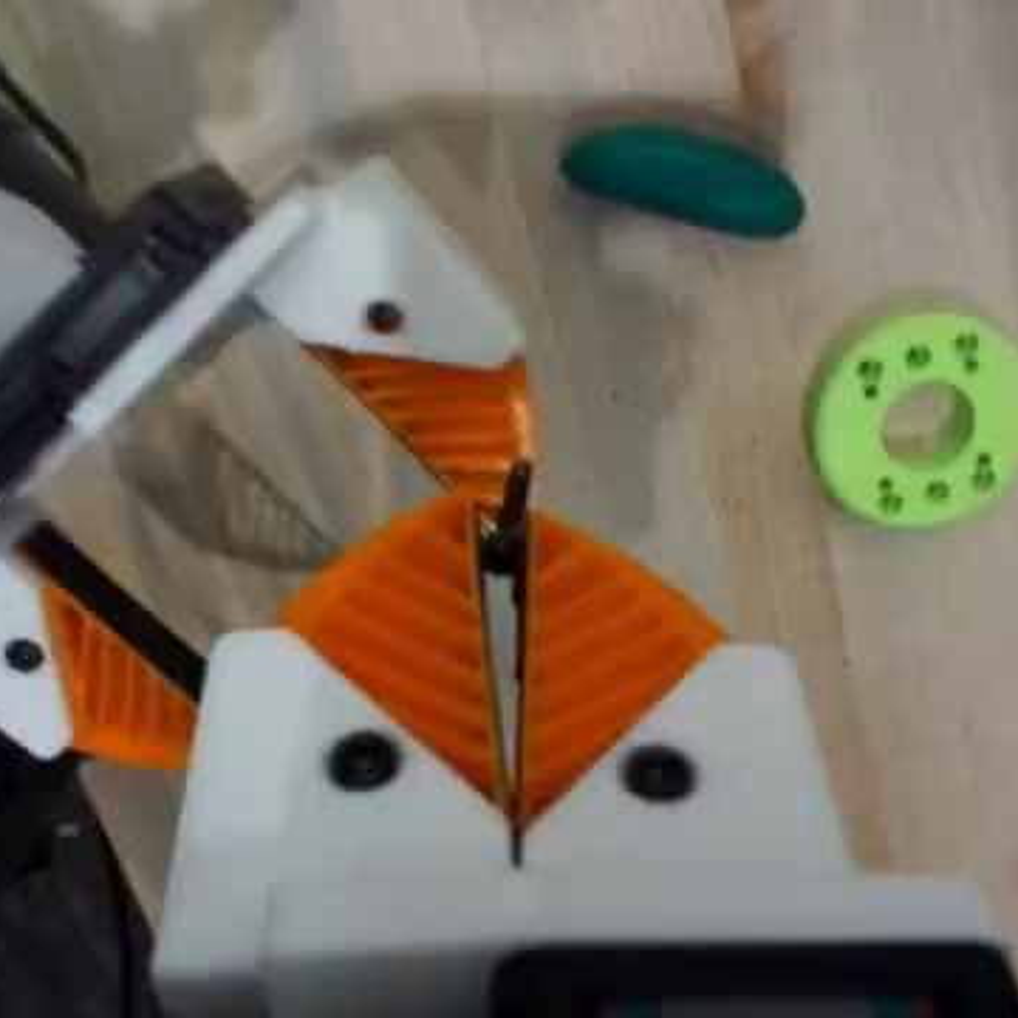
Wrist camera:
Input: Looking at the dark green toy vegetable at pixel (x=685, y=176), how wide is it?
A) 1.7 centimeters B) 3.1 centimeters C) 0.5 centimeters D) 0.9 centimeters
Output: B
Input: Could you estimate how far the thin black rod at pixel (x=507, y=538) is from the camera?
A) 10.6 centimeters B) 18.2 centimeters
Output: B
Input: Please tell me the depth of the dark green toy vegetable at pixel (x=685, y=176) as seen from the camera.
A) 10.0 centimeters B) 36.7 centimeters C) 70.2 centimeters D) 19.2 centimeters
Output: B
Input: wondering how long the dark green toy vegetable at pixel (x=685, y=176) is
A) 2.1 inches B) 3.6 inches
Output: B
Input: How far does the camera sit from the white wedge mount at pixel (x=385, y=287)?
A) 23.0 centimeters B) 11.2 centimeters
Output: A
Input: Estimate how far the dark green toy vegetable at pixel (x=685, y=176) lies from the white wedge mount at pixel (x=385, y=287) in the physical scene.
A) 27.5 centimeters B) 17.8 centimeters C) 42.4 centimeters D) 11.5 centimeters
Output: B
